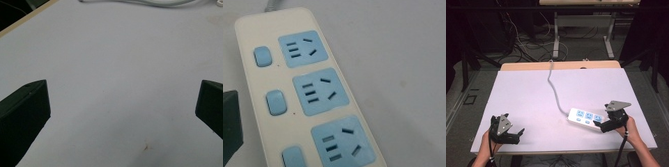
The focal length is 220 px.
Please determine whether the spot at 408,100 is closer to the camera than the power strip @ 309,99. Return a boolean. False
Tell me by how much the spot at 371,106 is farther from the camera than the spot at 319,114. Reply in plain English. From the camera, the spot at 371,106 is more distant than the spot at 319,114 by 4.3 cm.
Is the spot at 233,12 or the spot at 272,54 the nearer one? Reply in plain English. Between the spot at 233,12 and the spot at 272,54, the lens is nearest to the spot at 272,54.
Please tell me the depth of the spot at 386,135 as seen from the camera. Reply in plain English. The picture puts the spot at 386,135 at a depth of 18.1 cm.
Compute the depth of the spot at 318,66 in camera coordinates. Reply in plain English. The spot at 318,66 has a depth from the camera of 17.2 cm.
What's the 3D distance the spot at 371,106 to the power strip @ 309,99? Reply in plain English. The distance separating the spot at 371,106 and the power strip @ 309,99 is roughly 6.3 cm.
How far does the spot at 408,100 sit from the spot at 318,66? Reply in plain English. The segment joining the spot at 318,66 and the spot at 408,100 has a length of 9.0 cm.
